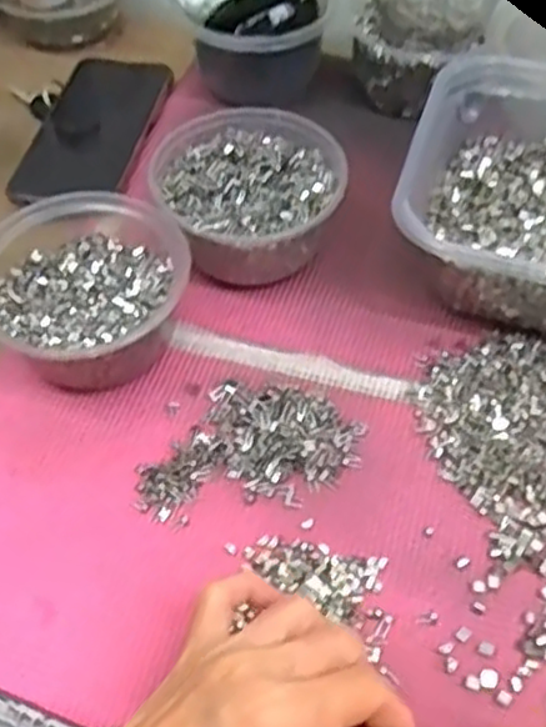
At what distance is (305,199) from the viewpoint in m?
0.48

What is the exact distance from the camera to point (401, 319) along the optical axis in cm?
48.5

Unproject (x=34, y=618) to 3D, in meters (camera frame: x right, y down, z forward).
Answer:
(-0.114, 0.122, 0.375)

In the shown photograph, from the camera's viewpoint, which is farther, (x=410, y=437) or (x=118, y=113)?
(x=118, y=113)

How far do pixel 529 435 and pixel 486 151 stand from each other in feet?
0.67

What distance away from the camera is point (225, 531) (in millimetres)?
398

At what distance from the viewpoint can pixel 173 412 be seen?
1.456ft

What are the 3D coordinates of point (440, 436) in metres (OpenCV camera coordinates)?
(0.091, 0.040, 0.426)

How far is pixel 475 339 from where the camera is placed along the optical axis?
0.47 metres

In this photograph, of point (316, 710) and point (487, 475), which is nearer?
point (316, 710)

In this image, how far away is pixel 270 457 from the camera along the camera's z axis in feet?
1.37

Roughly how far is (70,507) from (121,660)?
0.281ft

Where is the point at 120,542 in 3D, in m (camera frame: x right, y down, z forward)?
(-0.077, 0.091, 0.398)

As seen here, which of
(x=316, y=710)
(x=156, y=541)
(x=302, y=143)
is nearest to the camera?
(x=316, y=710)

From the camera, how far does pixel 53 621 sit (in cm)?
37.4

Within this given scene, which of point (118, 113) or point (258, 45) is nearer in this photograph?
point (258, 45)

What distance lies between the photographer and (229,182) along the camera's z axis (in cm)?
50.2

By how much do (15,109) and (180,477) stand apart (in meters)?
0.36

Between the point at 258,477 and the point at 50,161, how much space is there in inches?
18.51

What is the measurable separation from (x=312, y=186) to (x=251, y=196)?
0.04 m

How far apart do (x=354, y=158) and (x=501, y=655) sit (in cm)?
40.2

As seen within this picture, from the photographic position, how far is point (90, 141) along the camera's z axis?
2.436 feet

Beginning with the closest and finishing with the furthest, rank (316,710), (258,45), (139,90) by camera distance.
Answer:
(316,710) → (258,45) → (139,90)
